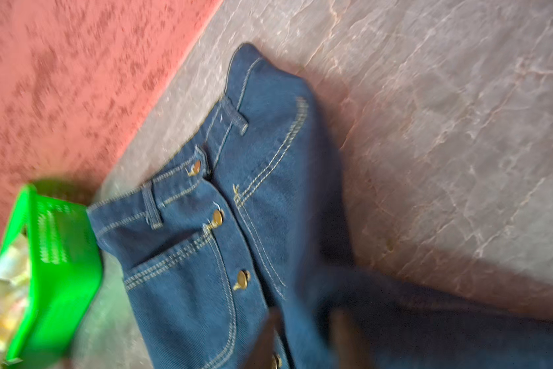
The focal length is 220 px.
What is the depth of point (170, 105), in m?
0.359
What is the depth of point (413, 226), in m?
0.160
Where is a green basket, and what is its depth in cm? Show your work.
Location: (53, 221)
Edges: (47, 196), (56, 360)
Apparent size = sqrt((56 - 47)^2 + (360 - 196)^2) = 164 px
Actual size: about 33.2 cm
Distance from the camera = focal length * actual size / apparent size = 220 * 33.2 / 164 = 44.5 cm
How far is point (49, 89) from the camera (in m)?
0.331
